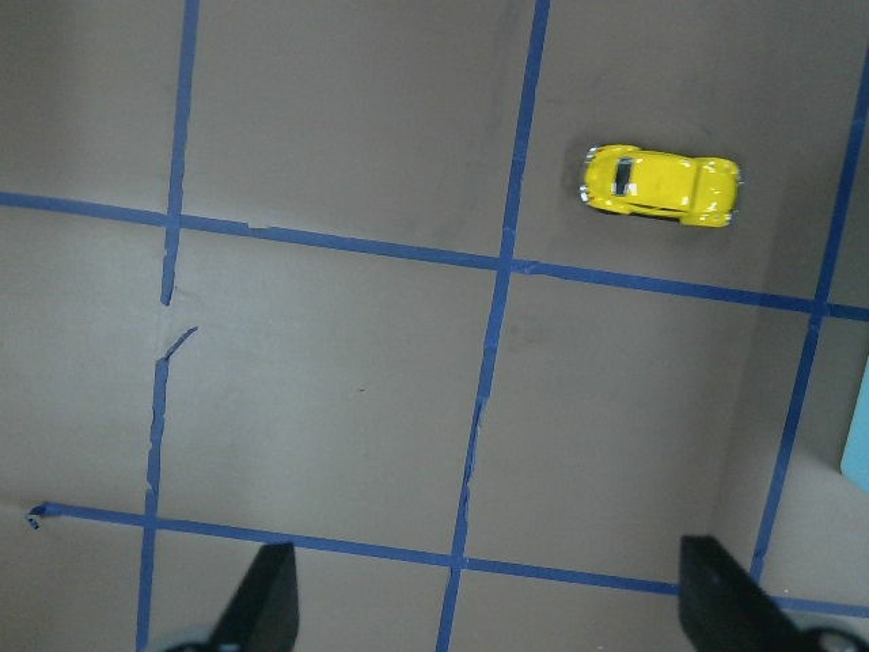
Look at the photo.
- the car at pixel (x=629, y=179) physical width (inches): 1.7
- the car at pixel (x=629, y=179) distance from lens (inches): 17.5
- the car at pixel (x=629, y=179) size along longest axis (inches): 4.3
